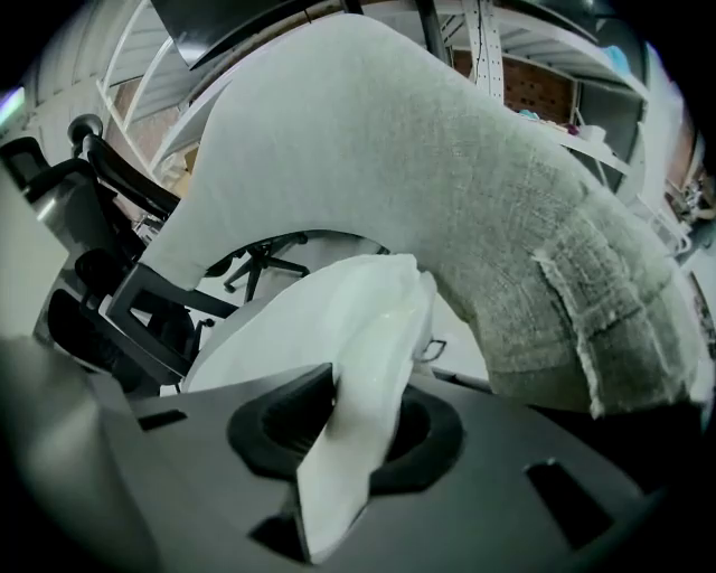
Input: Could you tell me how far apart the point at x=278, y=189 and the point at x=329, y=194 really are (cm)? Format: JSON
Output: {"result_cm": 7.9}
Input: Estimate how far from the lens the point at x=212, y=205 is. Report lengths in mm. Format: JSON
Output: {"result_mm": 208}
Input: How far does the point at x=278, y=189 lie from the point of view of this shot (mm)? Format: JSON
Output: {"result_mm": 205}
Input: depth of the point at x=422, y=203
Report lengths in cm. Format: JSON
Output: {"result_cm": 11.0}
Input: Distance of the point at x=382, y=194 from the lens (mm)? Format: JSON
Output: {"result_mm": 143}
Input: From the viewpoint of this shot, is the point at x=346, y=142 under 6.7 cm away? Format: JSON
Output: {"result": false}
